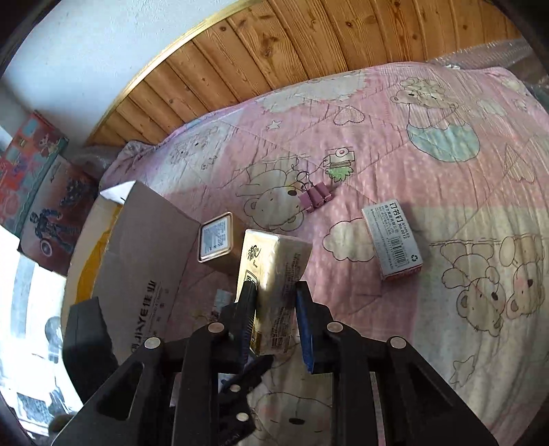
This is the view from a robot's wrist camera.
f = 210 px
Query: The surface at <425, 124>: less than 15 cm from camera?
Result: nope
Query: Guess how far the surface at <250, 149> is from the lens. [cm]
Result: 32.5 cm.
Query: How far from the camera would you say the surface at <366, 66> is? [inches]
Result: 12.1 in from the camera.
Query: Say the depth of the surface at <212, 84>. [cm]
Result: Maybe 39.8 cm.
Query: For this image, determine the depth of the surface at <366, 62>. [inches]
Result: I'd estimate 11.8 in.
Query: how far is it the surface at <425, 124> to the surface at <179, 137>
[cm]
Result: About 58.3 cm.
